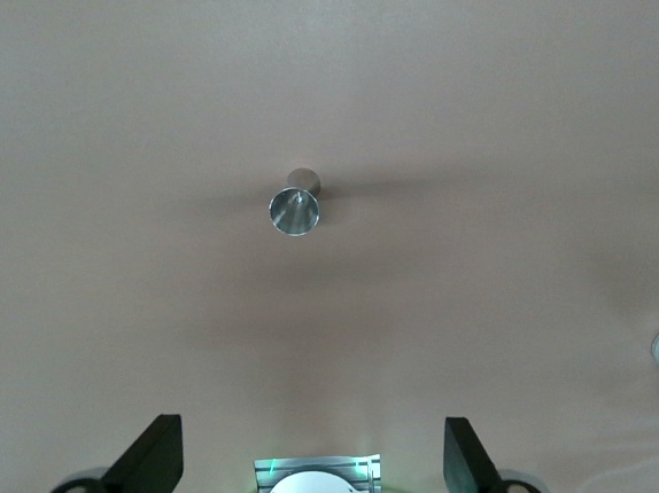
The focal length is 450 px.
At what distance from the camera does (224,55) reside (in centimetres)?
49.1

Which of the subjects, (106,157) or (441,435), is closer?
(106,157)

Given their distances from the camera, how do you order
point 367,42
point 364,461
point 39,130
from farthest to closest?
1. point 364,461
2. point 39,130
3. point 367,42

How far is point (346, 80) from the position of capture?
0.497 meters

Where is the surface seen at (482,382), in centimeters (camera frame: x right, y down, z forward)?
(22.2, 19.7, 63.1)

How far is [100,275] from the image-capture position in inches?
23.02

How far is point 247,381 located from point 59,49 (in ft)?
1.532

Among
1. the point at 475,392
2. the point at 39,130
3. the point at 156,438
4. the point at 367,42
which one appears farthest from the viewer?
the point at 475,392

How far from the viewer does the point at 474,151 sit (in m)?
0.519

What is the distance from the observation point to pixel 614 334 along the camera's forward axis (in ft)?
1.966

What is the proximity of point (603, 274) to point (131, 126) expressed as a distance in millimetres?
616

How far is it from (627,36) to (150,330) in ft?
2.224

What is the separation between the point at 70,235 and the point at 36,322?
146 mm

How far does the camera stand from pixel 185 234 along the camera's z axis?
0.563 m

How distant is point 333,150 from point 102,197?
0.287 m

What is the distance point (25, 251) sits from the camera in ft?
1.887

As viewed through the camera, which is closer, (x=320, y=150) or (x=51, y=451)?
(x=320, y=150)

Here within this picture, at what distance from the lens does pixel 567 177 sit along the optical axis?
0.526 meters

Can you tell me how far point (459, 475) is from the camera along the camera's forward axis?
0.412 ft

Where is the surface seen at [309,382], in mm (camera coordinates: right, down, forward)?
(-29, 196, 637)

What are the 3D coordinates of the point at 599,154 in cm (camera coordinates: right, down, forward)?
(32.1, -11.0, 51.5)

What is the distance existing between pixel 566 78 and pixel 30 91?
0.600m

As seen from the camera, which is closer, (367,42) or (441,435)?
(367,42)
